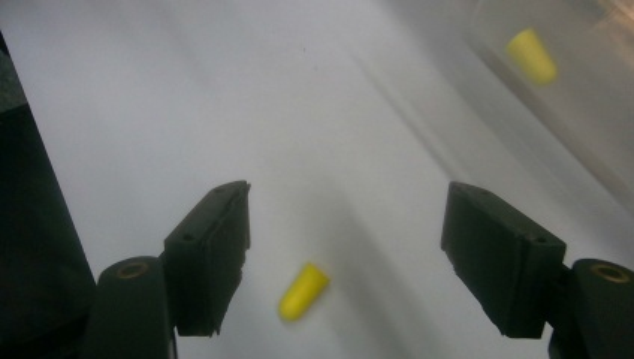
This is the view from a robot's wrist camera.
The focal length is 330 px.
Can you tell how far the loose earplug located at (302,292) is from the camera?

I'd say 13.5cm.

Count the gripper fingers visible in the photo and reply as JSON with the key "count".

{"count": 2}

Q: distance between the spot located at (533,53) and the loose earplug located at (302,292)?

My estimate is 14.0cm.

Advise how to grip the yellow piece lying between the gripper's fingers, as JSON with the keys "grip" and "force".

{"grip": "pinch it across its narrow sides", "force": "gentle"}

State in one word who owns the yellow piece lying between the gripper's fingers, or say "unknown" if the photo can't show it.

Unknown

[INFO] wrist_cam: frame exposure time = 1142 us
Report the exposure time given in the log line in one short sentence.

The exposure time is 1142 us.

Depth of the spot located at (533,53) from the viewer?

Roughly 13.7cm.

